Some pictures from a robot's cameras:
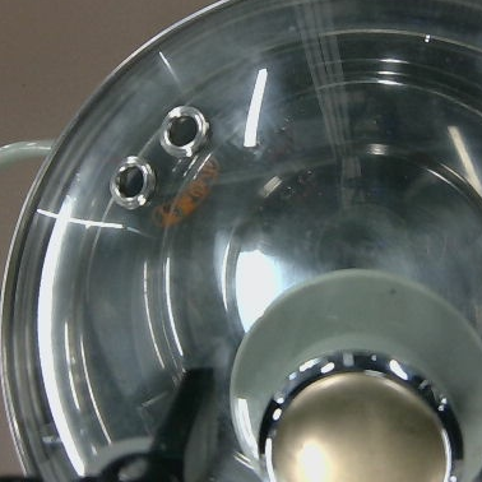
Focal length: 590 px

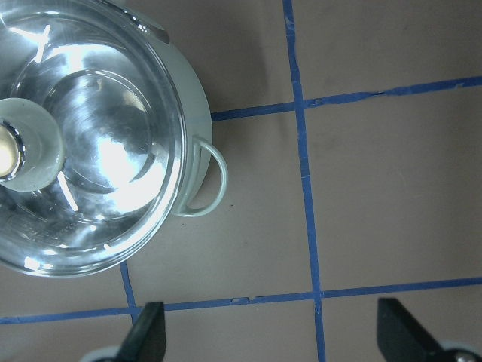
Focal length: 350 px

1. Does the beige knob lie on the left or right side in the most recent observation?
left
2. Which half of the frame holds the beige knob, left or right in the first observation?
right
